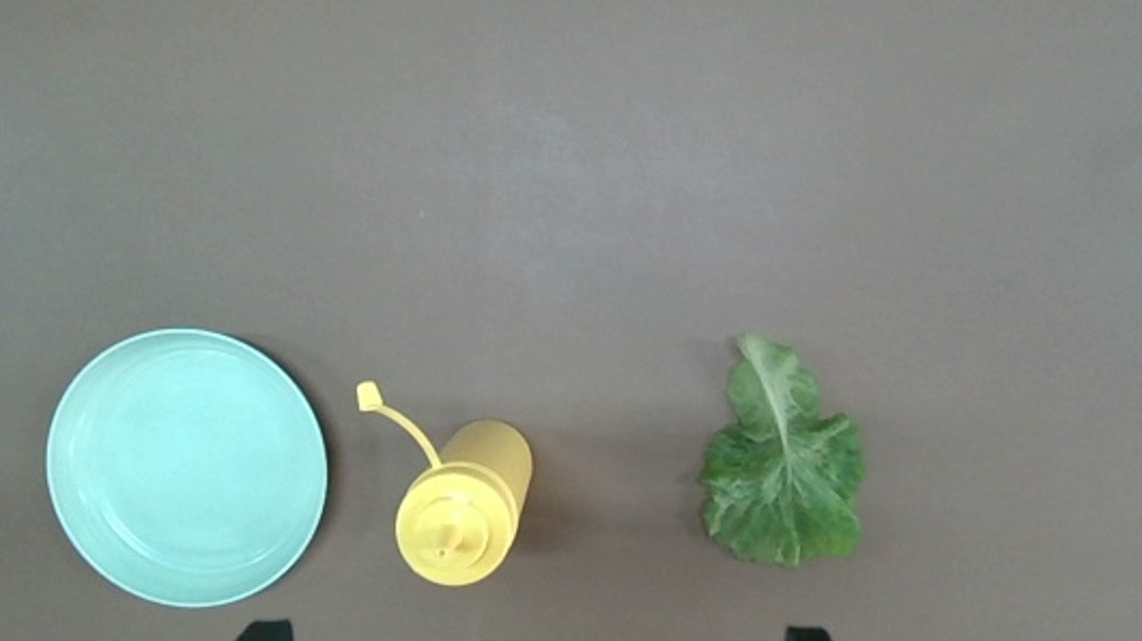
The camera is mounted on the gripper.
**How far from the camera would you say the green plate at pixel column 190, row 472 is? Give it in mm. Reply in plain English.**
The green plate at pixel column 190, row 472 appears at a camera distance of 597 mm.

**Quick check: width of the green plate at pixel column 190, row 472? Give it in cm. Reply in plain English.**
The green plate at pixel column 190, row 472 measures 19.6 cm across.

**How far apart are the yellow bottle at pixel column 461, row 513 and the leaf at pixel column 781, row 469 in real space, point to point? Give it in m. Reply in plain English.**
As the crow flies, the yellow bottle at pixel column 461, row 513 to the leaf at pixel column 781, row 469 is 0.247 m.

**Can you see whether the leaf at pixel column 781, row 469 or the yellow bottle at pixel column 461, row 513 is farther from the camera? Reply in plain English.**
In terms of distance to the camera, between the leaf at pixel column 781, row 469 and the yellow bottle at pixel column 461, row 513 the larger belongs to the leaf.

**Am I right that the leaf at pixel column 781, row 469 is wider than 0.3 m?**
No.

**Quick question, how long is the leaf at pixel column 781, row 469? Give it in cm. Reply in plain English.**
In the real world, the longest dimension of the leaf at pixel column 781, row 469 is about 15.4 cm.

